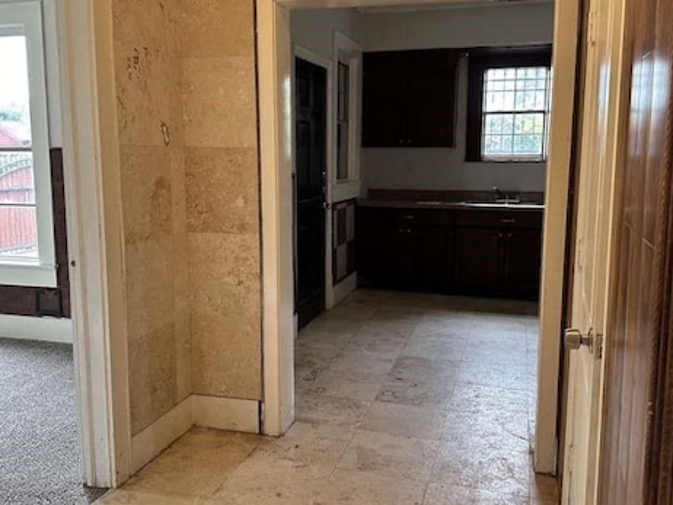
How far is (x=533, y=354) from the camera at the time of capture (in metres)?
4.34

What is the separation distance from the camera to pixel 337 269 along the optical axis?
5730 millimetres

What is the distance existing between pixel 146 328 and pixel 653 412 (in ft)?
7.89

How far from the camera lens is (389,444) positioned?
3.03 metres

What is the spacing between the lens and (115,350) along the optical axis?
2583mm

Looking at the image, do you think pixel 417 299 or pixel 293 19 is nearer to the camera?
pixel 293 19

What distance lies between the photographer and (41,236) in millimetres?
4504

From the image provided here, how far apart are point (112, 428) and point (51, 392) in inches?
51.8

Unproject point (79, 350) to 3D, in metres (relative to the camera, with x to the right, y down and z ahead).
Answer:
(-1.05, 0.40, 2.57)

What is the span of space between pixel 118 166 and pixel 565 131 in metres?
1.82

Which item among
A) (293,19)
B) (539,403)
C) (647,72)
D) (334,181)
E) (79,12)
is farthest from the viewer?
(334,181)

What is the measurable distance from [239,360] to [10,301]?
8.09ft

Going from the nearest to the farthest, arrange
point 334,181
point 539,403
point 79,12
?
1. point 79,12
2. point 539,403
3. point 334,181

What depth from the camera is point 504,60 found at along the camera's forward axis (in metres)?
6.00

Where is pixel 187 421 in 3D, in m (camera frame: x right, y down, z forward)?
(-0.75, 0.84, 3.16)

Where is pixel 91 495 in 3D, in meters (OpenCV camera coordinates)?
(-1.00, 0.99, 2.59)

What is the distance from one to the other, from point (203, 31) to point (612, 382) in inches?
94.8

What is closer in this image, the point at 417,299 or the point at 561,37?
the point at 561,37

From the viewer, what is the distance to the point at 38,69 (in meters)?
4.27

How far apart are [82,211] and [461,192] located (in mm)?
4547

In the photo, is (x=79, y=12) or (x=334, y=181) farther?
(x=334, y=181)

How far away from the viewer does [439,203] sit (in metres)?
6.20

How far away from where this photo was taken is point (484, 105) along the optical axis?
6155mm
